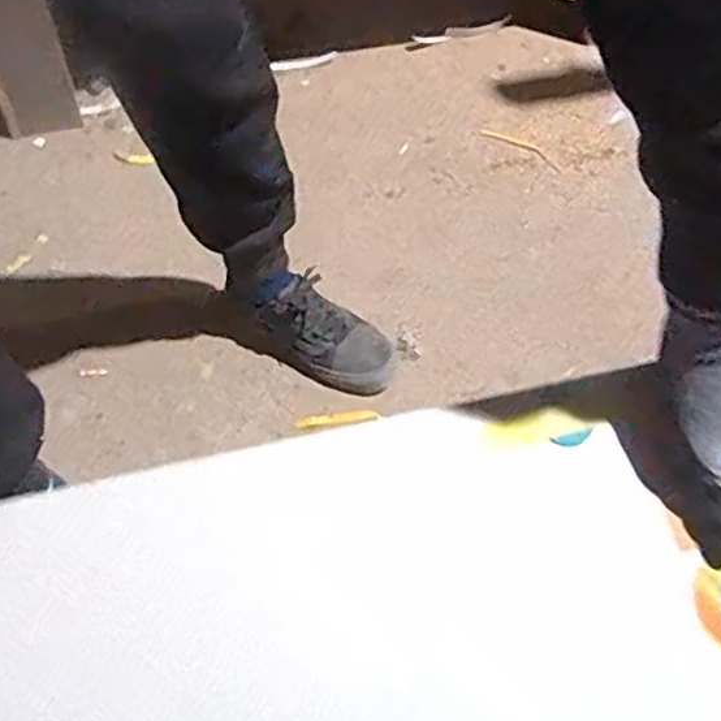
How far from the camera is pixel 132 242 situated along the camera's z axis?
1.179 meters

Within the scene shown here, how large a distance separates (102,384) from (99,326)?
0.107 m

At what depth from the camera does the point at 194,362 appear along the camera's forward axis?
3.416 feet

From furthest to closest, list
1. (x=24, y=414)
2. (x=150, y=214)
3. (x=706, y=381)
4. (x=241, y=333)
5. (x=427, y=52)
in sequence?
(x=427, y=52), (x=150, y=214), (x=241, y=333), (x=24, y=414), (x=706, y=381)

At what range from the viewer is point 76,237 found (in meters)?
1.180

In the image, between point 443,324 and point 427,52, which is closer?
point 443,324

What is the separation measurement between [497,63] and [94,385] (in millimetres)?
983

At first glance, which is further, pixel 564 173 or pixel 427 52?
pixel 427 52

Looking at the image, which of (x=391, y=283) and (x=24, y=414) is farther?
(x=391, y=283)

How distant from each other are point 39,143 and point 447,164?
26.77 inches

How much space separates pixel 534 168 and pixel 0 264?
85.7cm

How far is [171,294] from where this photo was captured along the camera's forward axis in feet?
3.663

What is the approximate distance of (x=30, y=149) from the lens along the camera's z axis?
1261 mm

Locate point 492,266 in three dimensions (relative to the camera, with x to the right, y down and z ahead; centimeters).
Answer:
(20.1, -14.5, 117.0)

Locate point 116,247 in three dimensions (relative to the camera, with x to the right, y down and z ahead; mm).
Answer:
(-370, -173, 1170)

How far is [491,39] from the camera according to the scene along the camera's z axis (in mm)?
1502

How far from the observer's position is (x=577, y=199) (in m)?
1.248

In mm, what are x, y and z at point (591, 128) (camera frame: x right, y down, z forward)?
(406, -410, 1334)

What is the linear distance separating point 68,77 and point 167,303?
486 millimetres

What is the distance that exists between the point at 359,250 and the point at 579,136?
472 millimetres

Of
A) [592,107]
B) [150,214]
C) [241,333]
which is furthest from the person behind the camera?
[592,107]

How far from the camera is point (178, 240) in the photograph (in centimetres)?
118.7

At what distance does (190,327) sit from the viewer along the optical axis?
1080 mm
